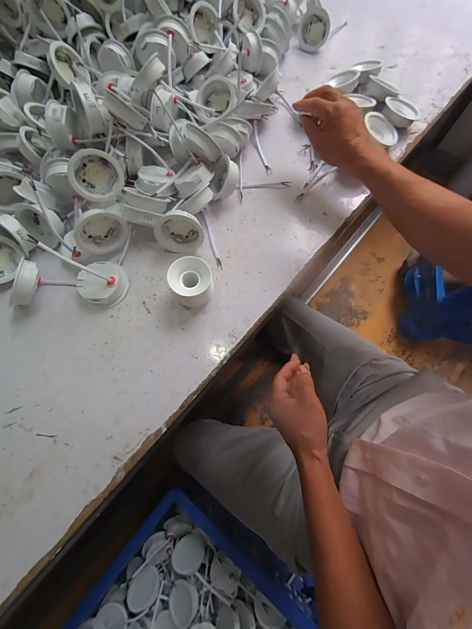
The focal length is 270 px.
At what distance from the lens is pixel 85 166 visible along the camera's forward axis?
400 millimetres

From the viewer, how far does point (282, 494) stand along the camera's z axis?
0.479 metres

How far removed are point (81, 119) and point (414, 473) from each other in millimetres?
639

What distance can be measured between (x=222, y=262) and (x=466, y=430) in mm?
345

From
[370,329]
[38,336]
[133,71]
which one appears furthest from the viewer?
[370,329]

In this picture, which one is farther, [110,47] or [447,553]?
[110,47]

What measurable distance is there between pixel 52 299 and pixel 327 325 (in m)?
0.512

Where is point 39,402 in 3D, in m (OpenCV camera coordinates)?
(-0.258, 0.111, 0.392)

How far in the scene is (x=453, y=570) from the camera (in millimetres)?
216

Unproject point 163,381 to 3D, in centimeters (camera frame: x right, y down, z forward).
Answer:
(-9.6, 8.6, 39.0)

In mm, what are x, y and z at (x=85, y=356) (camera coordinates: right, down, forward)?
(-209, 53, 404)

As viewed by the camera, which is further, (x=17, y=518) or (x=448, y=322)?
(x=448, y=322)

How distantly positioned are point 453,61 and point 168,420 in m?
0.906

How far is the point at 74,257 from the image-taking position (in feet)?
1.380

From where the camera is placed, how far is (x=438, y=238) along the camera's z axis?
1.118ft

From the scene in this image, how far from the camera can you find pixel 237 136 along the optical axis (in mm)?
433

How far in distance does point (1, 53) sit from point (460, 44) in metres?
1.014

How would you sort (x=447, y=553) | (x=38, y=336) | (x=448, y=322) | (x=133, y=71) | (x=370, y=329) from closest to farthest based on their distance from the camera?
1. (x=447, y=553)
2. (x=38, y=336)
3. (x=133, y=71)
4. (x=448, y=322)
5. (x=370, y=329)

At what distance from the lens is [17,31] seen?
20.24 inches

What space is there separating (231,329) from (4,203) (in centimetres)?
44.2

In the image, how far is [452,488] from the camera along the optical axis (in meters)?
0.237

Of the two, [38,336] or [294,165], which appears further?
[294,165]

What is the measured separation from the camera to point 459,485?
9.05 inches
